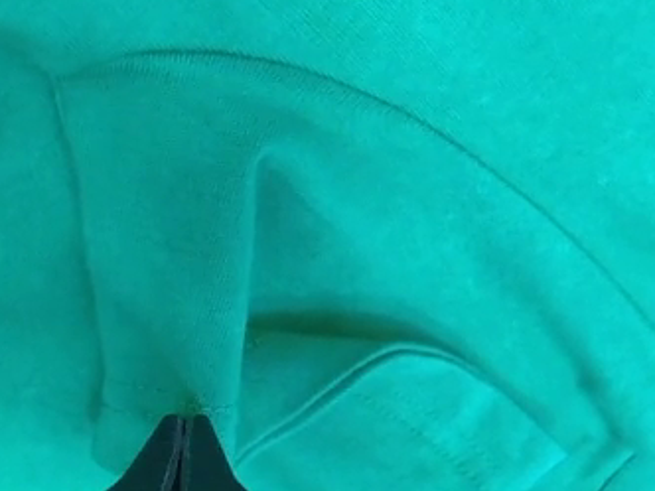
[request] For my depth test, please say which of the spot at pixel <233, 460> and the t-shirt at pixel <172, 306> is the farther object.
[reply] the spot at pixel <233, 460>
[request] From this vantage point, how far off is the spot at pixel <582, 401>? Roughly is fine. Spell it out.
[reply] two hundred eleven millimetres
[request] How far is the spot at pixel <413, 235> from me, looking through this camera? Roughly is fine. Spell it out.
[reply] one hundred sixty-eight millimetres
